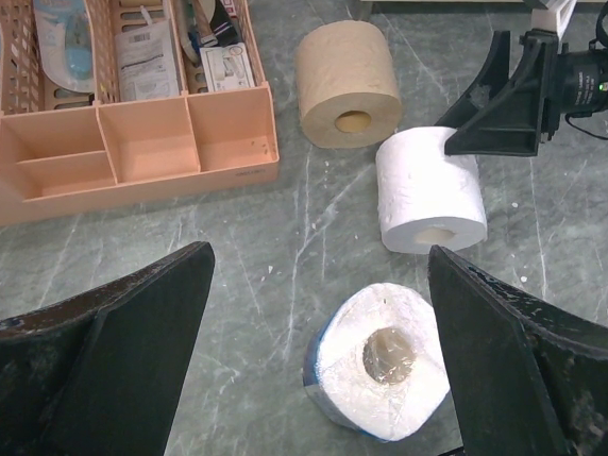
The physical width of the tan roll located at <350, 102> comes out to 107mm.
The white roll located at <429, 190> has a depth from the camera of 390mm.
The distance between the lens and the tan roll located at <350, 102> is 434mm.
